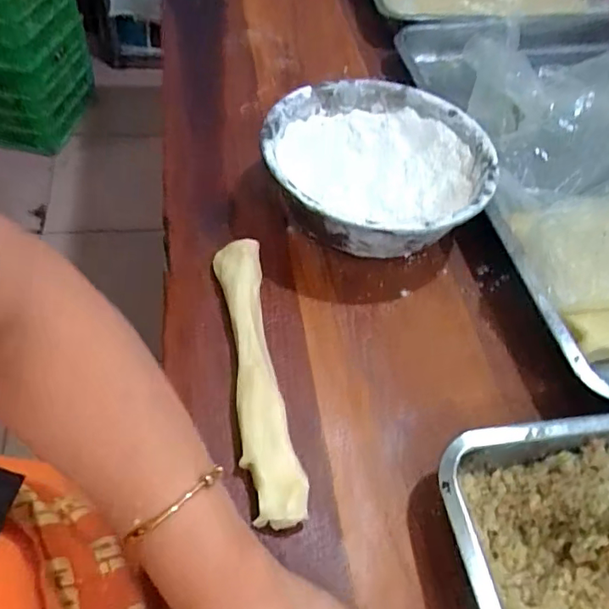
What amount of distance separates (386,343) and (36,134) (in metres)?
1.40

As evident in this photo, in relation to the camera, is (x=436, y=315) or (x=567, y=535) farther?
(x=436, y=315)

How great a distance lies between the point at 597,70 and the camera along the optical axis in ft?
2.31

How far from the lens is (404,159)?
22.87 inches

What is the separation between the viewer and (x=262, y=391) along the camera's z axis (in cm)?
41.2

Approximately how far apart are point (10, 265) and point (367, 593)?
0.29 m

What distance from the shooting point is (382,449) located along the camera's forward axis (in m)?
0.43

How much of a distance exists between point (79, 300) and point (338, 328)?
0.851 feet

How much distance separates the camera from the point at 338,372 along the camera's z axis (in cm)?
46.8

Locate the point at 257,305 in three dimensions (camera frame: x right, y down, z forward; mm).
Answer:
(-40, 1, 469)

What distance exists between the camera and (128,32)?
1.91m

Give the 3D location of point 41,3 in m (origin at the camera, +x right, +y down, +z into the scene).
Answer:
(-0.703, -0.805, 1.458)

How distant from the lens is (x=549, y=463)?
392mm

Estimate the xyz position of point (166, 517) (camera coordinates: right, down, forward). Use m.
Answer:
(-0.073, 0.113, 0.289)

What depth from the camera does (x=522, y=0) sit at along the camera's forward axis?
854mm

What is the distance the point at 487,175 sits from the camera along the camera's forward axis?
0.51 metres

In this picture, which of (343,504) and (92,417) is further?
(343,504)

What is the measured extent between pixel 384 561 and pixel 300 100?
43.6cm

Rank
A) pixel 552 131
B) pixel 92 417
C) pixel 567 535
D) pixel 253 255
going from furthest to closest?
pixel 552 131 > pixel 253 255 > pixel 567 535 > pixel 92 417

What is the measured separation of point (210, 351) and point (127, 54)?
1902 mm

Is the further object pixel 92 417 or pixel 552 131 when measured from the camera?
pixel 552 131

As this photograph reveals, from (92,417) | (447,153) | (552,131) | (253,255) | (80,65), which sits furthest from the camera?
(80,65)

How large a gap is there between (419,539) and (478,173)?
0.34 metres
